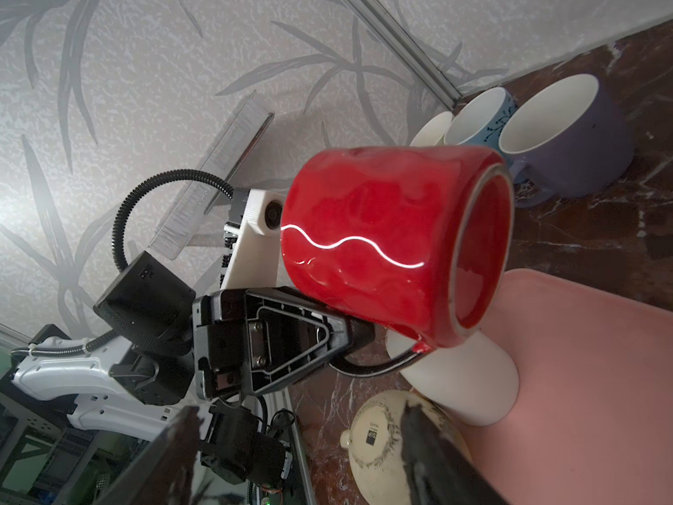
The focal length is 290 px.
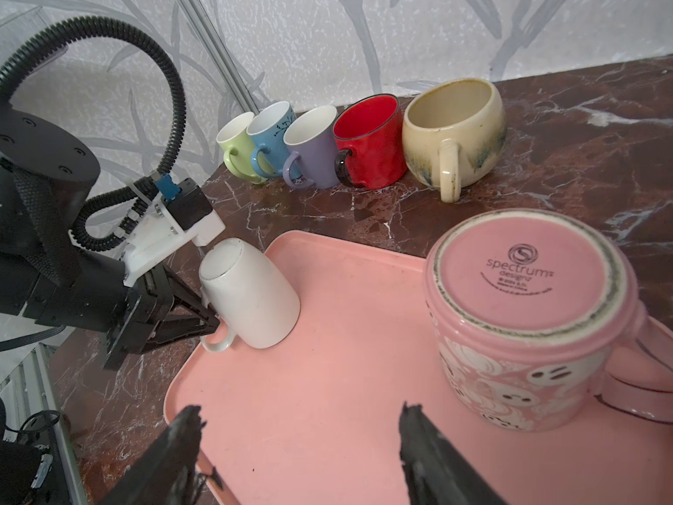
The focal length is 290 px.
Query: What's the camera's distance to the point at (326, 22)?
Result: 55.5 centimetres
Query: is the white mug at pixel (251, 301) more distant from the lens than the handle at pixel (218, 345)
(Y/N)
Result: N
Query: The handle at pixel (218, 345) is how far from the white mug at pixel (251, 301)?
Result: 9.4 centimetres
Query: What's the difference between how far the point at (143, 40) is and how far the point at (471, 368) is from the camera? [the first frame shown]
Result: 26.8 centimetres
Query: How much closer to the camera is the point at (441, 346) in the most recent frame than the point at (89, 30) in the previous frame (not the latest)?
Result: 31.7 centimetres
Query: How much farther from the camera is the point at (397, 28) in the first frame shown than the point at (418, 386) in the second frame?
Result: 41.7 centimetres
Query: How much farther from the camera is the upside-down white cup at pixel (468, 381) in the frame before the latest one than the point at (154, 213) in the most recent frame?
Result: 5.7 centimetres
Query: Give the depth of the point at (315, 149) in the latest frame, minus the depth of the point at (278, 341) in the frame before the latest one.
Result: 22.1 centimetres
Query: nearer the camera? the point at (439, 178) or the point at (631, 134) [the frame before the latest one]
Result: the point at (439, 178)
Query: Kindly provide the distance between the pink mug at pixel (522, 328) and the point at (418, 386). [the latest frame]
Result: 13.3 centimetres
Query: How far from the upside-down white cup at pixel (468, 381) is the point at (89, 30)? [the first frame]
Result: 81.8 centimetres
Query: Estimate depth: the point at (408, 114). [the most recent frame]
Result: 34.0 centimetres
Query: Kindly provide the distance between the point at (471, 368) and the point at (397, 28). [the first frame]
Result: 68.4 centimetres
